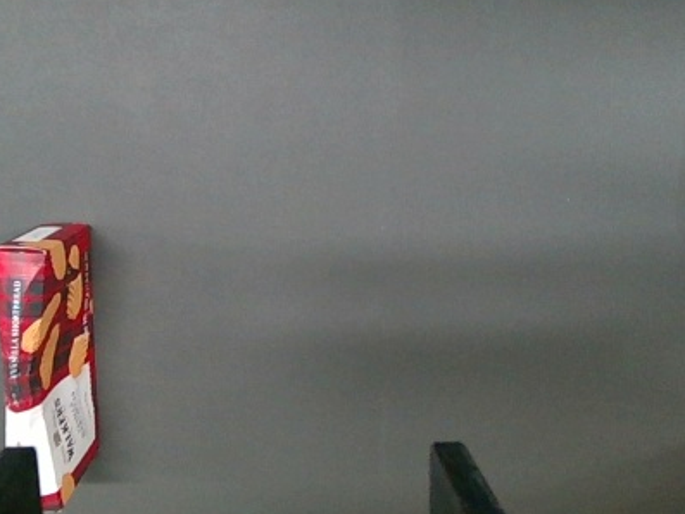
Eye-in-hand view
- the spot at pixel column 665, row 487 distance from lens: 622mm
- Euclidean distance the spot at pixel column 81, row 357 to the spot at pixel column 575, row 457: 429mm
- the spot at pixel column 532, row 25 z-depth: 531mm
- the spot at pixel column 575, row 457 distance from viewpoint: 608mm
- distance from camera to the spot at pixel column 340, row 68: 520mm
